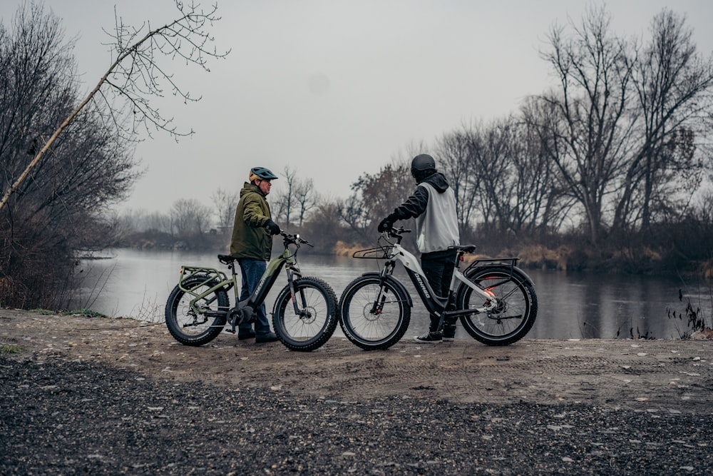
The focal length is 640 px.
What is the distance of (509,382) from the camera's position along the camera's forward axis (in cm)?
500

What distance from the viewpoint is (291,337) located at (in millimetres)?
6555

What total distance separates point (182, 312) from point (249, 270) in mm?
907

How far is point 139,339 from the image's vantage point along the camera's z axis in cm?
729

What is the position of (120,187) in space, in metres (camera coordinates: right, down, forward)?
(-8.14, -1.75, 21.95)

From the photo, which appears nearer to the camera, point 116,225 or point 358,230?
point 116,225

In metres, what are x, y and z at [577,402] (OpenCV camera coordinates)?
(1.57, 1.17, 4.53)

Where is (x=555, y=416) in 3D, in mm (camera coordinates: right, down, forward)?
(1318, 1183, 4219)

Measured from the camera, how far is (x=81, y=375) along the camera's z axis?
5.48m

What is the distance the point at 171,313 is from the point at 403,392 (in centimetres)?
335

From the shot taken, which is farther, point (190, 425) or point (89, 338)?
point (89, 338)

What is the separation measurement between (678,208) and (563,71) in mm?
9570

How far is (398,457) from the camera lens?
3.50m

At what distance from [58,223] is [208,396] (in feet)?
57.0

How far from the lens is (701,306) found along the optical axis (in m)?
17.1

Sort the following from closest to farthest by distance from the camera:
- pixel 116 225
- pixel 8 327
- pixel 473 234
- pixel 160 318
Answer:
pixel 8 327
pixel 160 318
pixel 116 225
pixel 473 234

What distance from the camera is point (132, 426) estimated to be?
4070mm

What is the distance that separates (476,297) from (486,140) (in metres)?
43.1

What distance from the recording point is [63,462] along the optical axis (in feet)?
11.2

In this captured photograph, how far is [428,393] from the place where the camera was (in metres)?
4.77

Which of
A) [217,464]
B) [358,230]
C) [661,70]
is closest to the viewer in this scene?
[217,464]

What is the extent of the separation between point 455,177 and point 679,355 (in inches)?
1719

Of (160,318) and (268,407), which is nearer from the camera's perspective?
(268,407)
